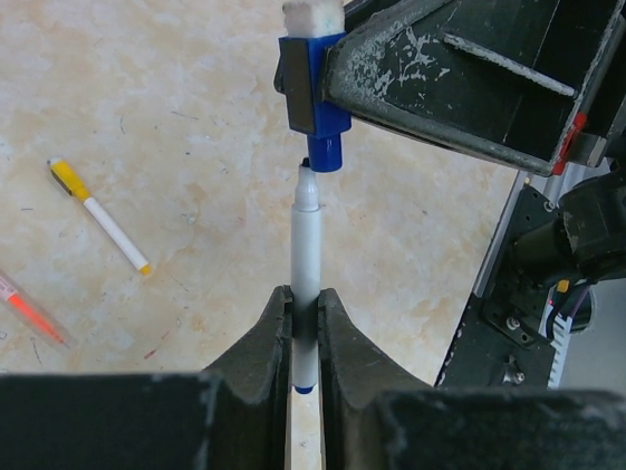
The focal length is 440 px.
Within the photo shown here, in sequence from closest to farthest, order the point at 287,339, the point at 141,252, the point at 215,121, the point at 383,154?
the point at 287,339
the point at 141,252
the point at 215,121
the point at 383,154

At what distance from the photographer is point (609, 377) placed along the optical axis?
1.588ft

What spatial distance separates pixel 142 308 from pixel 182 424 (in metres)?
0.318

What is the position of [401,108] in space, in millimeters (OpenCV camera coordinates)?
(22, -31, 108)

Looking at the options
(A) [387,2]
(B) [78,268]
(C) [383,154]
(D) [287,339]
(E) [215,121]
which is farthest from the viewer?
(C) [383,154]

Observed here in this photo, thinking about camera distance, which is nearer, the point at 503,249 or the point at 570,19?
the point at 570,19

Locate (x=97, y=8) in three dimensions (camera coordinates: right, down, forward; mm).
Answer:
(-199, -209, 399)

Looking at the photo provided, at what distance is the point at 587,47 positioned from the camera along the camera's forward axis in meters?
0.125

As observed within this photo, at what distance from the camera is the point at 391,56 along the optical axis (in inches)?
4.01

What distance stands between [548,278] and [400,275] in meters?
0.165

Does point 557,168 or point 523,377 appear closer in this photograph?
point 557,168

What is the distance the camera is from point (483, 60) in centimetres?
11.7

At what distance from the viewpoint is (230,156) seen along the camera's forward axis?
399 mm

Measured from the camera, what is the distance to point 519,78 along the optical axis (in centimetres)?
12.3

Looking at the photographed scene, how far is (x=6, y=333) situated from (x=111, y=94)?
0.691ft

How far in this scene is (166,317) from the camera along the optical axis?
12.95 inches

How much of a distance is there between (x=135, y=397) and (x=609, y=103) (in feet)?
0.510

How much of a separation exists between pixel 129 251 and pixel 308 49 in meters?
0.275

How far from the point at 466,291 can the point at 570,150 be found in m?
0.336

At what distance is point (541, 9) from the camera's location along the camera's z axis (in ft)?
0.419

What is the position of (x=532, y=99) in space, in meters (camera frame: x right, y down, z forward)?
(0.066, -0.040, 0.132)

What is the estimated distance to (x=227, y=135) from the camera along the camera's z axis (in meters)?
0.405
